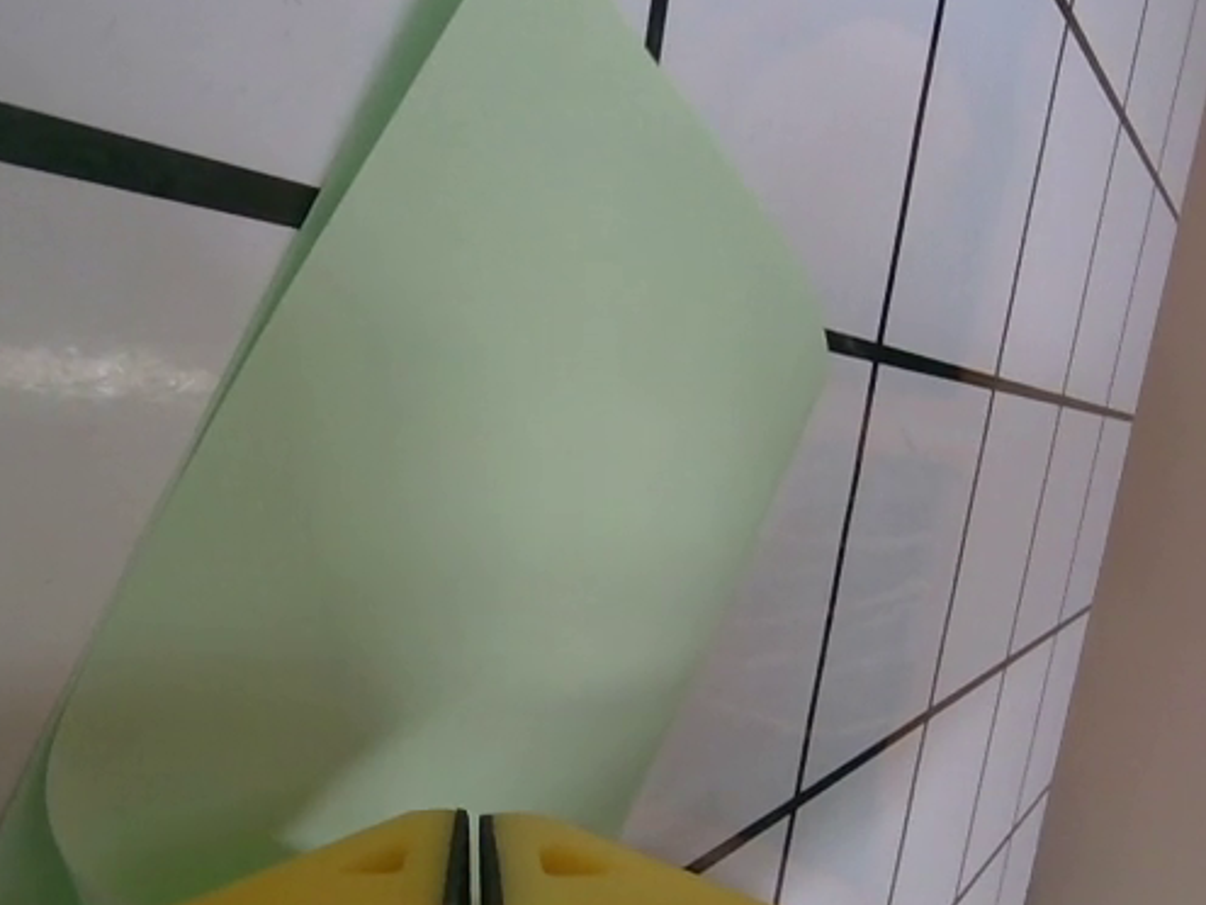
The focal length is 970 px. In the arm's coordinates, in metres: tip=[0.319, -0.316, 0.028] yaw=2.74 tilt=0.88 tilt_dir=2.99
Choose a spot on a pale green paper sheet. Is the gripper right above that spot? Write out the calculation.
Pale green paper sheet: at (443, 553)
Spot straight below the gripper: (349, 789)
Gap right in the image ≈ 0.015 m
Gap up in the image ≈ 0.024 m
Image right, in the arm's axes = (cos(yaw), sin(yaw)) = (cos(2.74), sin(2.74)) = (-0.920, 0.391)
Image up, in the arm's axes = (-sin(yaw), cos(yaw)) = (-0.391, -0.920)
Move = gap right · image right + gap up · image up = 0.015 · (-0.920, 0.391) + 0.024 · (-0.391, -0.920) = (-0.023, -0.016) m
New position = tip + move = (0.319, -0.316) + (-0.023, -0.016) = (0.296, -0.332) m
Distance to move = √((-0.023)² + (-0.016)²) = 0.028 m
Lined up (within 0.02 m)? 0.028 ≥ 0.02, so no
